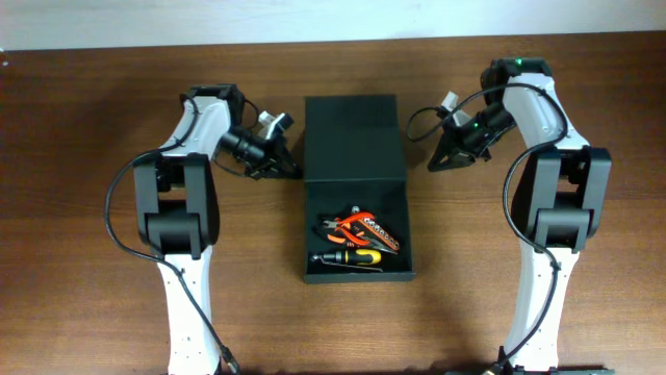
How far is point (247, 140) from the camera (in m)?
0.861
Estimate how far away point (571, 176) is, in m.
0.624
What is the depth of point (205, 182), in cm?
60.2
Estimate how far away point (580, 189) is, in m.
0.632
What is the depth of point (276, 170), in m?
0.888
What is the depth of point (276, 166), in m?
0.891
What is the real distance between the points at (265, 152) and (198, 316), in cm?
33.6
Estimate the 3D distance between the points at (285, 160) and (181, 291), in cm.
37.2
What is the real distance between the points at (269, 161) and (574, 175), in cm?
49.3
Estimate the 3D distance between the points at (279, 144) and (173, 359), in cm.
40.5
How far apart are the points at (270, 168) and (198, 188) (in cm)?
29.5
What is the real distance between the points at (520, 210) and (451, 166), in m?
0.274
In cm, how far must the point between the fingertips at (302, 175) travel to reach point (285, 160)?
4.5
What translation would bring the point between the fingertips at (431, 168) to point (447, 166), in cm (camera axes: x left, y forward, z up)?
-2.3, -4.2, 0.2
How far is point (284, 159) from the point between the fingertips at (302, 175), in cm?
4.8
